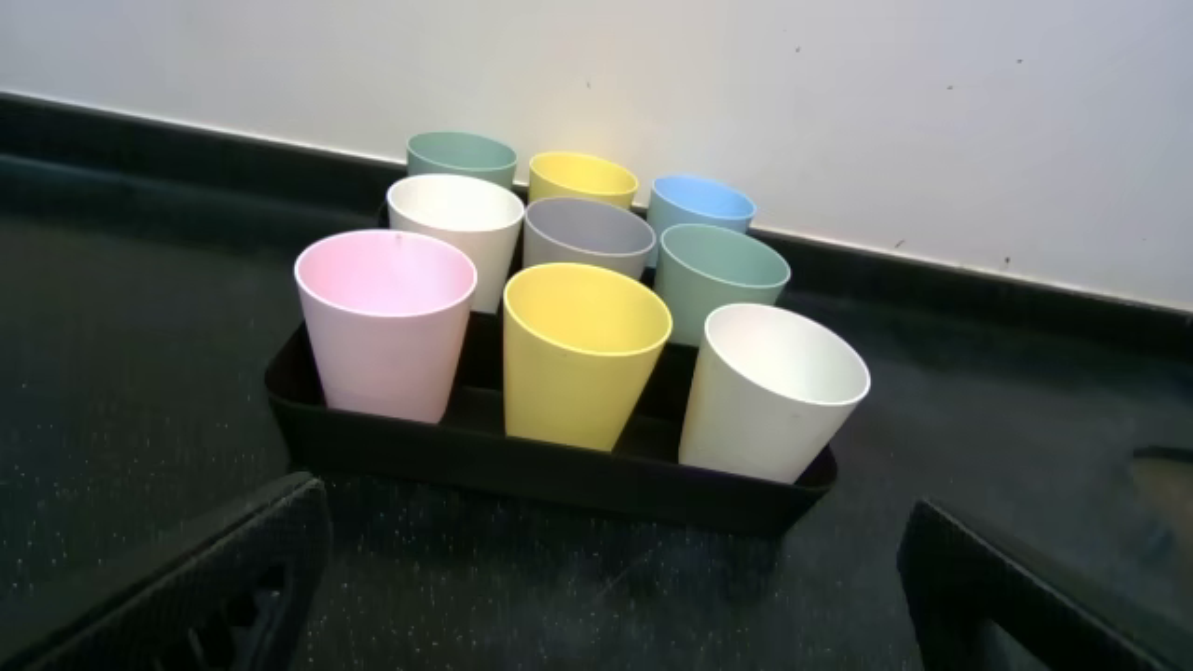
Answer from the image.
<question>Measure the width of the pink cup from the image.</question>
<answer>The true width of the pink cup is 2.7 inches.</answer>
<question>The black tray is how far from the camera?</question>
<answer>Seen from the camera, the black tray lies at a depth of 10.7 inches.</answer>
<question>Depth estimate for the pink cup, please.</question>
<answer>Relative to the camera, the pink cup sits at a depth of 9.4 inches.</answer>
